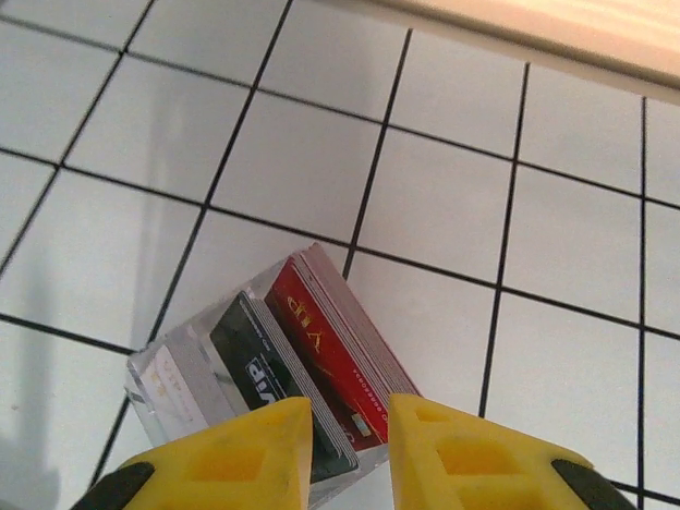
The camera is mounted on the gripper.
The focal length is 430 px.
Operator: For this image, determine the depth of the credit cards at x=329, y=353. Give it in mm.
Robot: 189 mm
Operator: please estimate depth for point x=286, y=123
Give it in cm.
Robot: 30.9 cm
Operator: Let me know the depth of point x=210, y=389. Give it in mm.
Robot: 195 mm
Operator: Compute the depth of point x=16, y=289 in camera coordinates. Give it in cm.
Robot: 25.2 cm
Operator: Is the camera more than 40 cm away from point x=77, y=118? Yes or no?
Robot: no
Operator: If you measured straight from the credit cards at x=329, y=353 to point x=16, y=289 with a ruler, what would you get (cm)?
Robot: 19.8 cm
